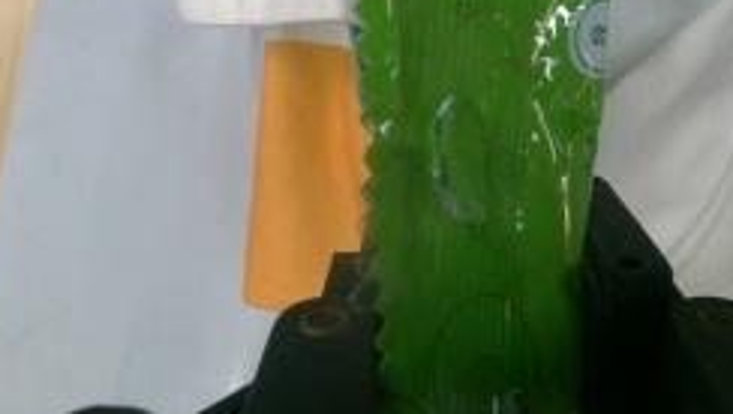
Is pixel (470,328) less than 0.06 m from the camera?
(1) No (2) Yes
(1)

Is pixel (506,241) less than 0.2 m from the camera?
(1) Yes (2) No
(1)

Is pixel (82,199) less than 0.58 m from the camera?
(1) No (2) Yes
(2)

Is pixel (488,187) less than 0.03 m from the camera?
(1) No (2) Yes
(1)

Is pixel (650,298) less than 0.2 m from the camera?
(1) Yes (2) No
(1)

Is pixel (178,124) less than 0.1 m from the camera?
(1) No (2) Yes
(1)

